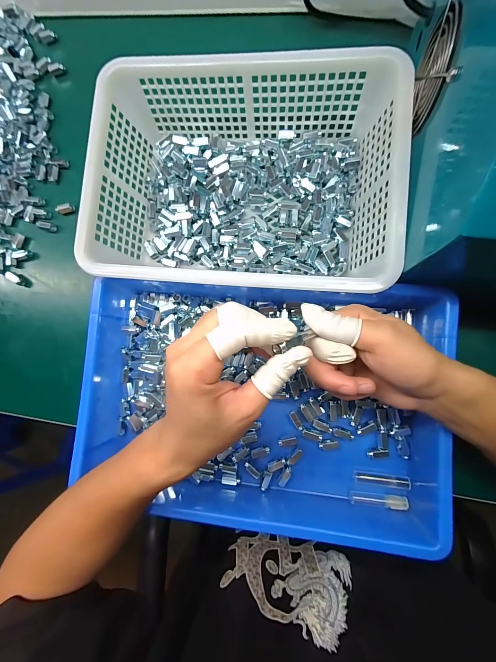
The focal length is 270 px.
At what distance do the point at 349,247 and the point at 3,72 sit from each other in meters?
0.546

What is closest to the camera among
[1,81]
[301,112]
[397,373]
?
[397,373]

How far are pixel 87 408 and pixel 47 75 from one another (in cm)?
47.7

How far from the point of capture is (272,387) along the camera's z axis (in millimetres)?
181

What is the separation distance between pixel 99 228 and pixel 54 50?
0.340 meters

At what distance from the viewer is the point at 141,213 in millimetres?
353

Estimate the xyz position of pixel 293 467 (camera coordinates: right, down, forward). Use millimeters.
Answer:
(52, 155, 313)

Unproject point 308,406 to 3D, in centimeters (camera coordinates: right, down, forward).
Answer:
(7.0, 8.7, 31.7)

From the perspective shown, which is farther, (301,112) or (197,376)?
(301,112)

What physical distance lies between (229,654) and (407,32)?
0.624 metres

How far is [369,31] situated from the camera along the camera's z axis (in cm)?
33.0

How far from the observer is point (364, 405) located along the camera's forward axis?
1.018 ft

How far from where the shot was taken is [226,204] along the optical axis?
0.338m

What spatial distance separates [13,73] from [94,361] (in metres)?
0.445

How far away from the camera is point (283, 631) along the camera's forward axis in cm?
21.7

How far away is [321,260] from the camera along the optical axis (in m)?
0.326

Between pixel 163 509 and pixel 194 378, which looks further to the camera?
pixel 163 509

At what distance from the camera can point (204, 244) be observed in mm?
337

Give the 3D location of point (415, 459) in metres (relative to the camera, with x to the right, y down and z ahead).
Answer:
(0.182, 0.140, 0.298)

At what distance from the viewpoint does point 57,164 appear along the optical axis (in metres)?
0.380

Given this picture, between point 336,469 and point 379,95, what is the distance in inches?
15.69

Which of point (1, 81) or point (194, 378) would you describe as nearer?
point (194, 378)

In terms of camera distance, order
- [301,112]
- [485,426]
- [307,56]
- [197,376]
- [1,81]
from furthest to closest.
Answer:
[1,81], [301,112], [307,56], [485,426], [197,376]
